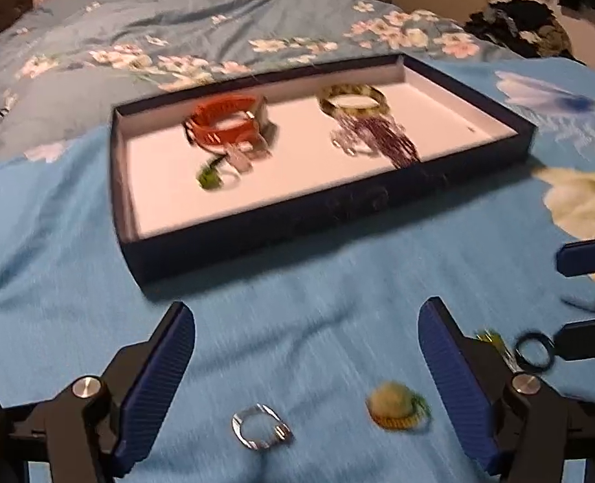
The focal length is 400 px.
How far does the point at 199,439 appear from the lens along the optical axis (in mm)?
141

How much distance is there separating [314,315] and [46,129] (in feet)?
1.500

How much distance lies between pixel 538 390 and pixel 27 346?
0.214m

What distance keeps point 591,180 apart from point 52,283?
39.1cm

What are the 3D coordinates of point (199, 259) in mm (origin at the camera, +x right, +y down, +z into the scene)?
(-51, 10, 204)

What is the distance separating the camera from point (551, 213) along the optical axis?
0.233 m

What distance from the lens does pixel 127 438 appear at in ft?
0.221

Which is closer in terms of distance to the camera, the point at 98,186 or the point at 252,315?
the point at 252,315

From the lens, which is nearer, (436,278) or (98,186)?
(436,278)

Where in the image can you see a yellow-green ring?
(395, 406)

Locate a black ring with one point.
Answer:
(536,351)

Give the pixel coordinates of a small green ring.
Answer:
(210, 178)

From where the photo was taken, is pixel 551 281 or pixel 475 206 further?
pixel 475 206

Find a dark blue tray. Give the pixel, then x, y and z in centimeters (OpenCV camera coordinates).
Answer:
[315, 209], at (1.0, -1.7, 21.4)

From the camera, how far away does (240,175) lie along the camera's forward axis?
0.271 m

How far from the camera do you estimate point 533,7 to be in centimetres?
130.6

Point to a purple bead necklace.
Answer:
[381,140]

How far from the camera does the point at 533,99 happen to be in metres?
0.364

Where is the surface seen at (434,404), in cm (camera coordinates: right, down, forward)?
(5.6, 6.9, 15.0)

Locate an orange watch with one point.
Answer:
[225,126]

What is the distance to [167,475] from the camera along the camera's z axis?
129mm

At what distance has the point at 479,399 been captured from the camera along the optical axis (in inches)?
2.92

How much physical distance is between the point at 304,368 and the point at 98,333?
10.2 centimetres
